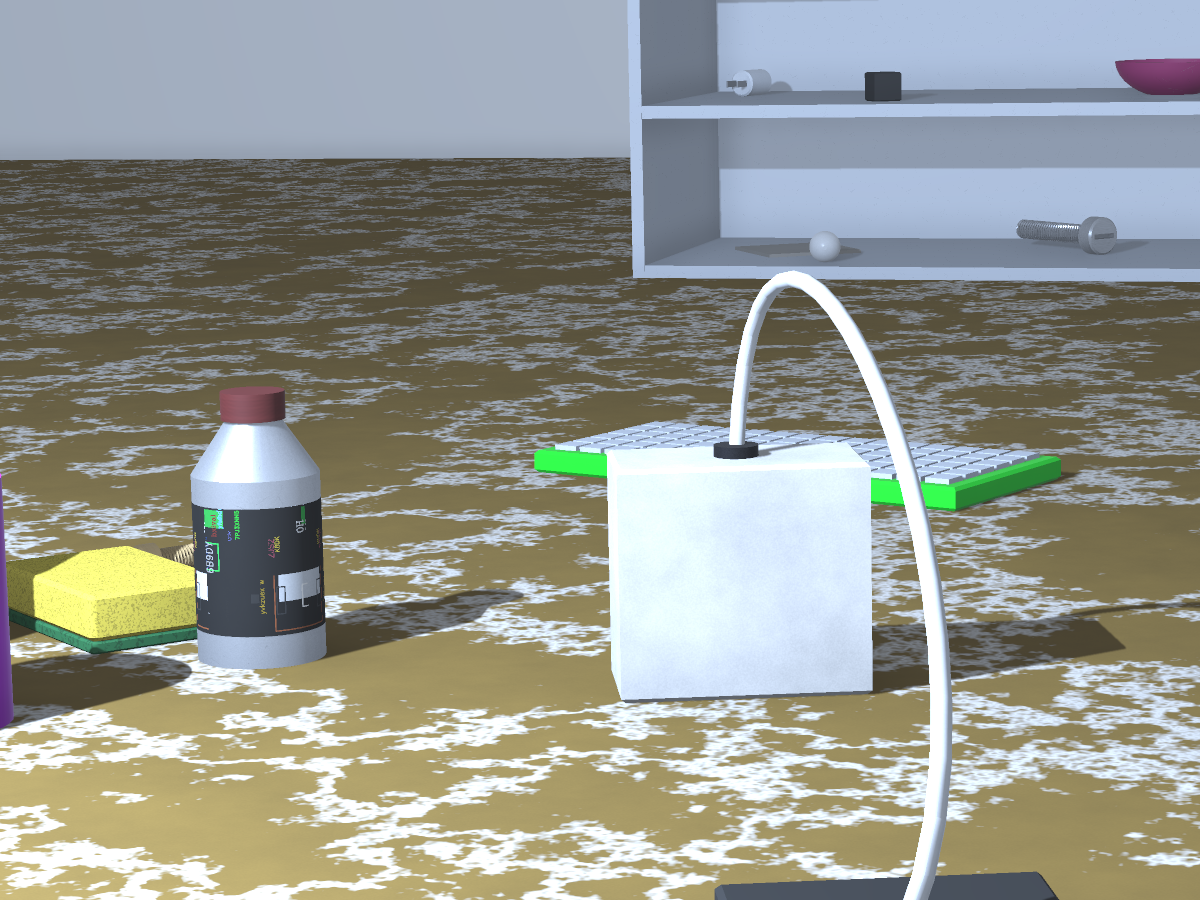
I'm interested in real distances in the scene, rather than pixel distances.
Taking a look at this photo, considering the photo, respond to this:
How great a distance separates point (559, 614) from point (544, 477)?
16.36 inches

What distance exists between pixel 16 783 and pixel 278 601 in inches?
8.57

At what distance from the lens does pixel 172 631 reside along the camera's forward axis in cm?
149.9

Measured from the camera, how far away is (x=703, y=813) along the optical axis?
3.877ft

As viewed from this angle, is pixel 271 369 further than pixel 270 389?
Yes

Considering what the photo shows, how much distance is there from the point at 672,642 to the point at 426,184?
128.08 inches

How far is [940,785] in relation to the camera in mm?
955

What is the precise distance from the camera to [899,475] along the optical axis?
1074mm

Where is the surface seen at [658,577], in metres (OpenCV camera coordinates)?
(0.025, 0.055, 1.350)

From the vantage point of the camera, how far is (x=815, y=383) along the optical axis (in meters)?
2.36

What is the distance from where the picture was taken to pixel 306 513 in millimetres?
1443

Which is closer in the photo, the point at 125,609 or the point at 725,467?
the point at 725,467

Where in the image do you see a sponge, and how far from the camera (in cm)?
(104, 599), 147.7 cm

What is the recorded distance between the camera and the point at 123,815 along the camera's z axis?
119.7 centimetres

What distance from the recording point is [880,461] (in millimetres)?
1884

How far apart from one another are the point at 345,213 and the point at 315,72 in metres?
1.19

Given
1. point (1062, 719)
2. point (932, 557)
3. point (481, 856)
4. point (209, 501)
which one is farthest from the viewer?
point (209, 501)

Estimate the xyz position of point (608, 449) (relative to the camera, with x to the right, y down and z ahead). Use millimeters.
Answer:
(5, 0, 1953)
